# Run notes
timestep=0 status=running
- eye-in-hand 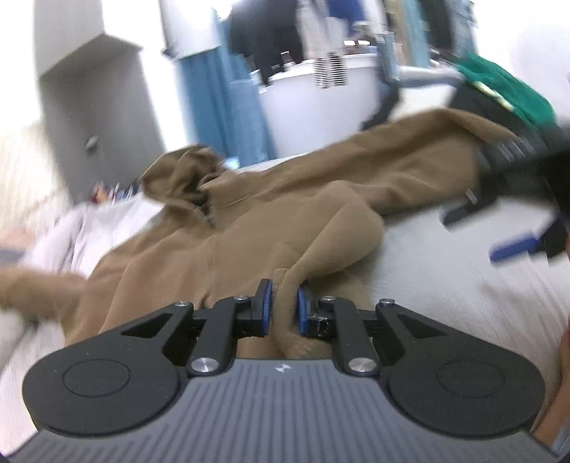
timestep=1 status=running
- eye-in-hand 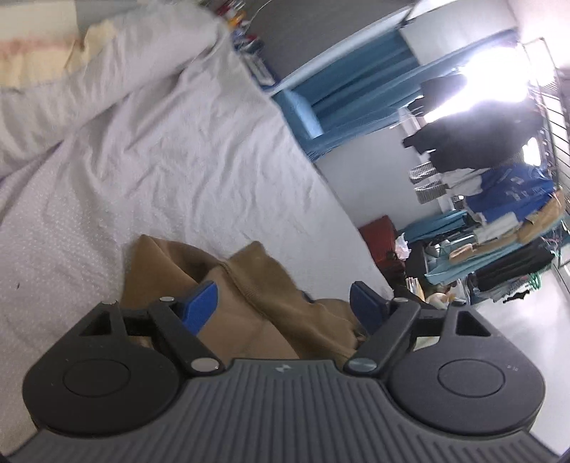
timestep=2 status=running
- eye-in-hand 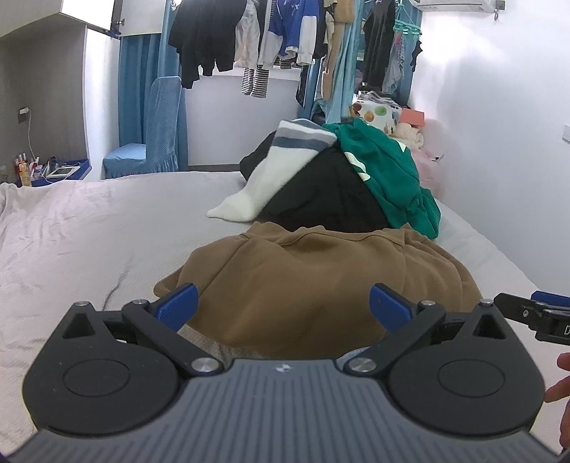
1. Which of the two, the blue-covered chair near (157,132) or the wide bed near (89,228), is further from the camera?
blue-covered chair
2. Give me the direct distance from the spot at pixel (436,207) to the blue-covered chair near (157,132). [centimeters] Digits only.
167.6
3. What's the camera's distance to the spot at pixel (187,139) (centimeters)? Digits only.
227.5
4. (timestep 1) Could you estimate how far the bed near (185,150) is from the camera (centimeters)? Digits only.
44.8
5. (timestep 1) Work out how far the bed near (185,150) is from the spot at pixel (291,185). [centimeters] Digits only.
33.3
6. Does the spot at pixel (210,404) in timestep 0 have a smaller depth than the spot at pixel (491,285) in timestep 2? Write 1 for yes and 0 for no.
1
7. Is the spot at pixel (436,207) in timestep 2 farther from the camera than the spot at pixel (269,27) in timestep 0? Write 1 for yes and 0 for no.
0
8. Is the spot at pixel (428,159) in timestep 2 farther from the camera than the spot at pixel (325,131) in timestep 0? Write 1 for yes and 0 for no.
0
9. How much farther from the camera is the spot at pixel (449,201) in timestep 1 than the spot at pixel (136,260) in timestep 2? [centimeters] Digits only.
170.7
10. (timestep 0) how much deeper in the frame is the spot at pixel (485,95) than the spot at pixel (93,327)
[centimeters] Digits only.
15.2
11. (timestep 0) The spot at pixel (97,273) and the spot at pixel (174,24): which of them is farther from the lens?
spot at pixel (174,24)
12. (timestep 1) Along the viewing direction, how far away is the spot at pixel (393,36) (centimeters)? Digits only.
164.9
